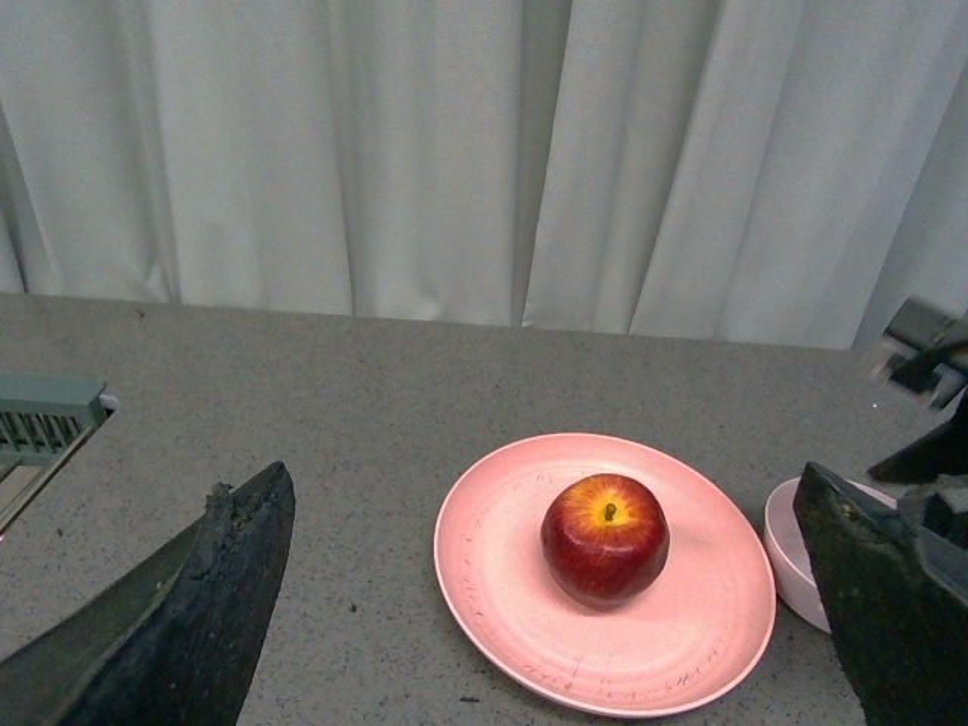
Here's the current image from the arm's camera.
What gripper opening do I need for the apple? around 3.1 inches
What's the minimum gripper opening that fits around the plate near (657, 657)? around 8.7 inches
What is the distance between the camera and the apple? around 14.4 inches
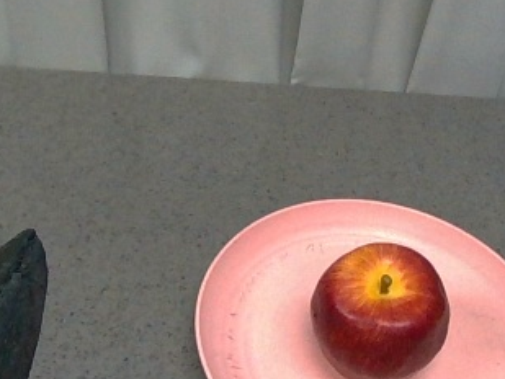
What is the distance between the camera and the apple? around 14.2 inches
